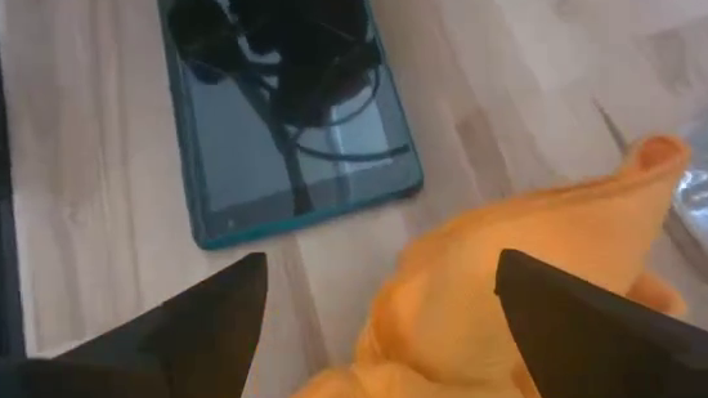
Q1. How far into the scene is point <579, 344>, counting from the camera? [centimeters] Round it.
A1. approx. 8 centimeters

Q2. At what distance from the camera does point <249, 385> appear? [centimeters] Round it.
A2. approx. 18 centimeters

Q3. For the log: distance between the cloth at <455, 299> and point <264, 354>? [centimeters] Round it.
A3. approx. 9 centimeters

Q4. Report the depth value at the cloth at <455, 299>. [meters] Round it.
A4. approx. 0.13 meters

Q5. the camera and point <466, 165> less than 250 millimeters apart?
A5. yes

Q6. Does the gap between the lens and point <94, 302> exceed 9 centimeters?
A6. yes

